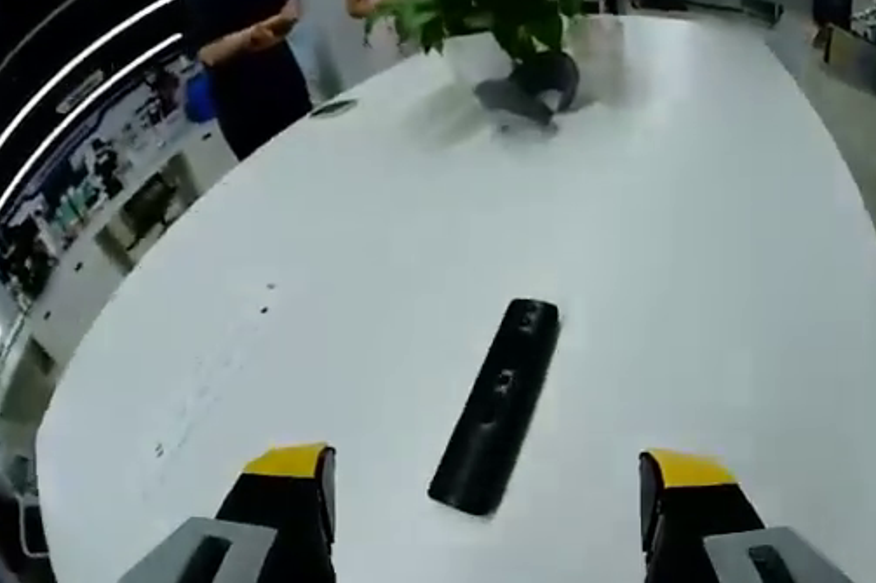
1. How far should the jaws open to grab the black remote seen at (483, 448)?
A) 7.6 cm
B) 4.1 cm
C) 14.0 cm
B) 4.1 cm
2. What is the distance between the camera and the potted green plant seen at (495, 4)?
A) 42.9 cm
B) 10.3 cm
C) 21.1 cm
A) 42.9 cm
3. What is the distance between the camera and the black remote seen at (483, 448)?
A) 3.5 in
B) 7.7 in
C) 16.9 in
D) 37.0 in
B) 7.7 in
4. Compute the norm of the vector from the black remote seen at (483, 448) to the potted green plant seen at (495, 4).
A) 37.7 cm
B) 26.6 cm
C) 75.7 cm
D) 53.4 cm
D) 53.4 cm
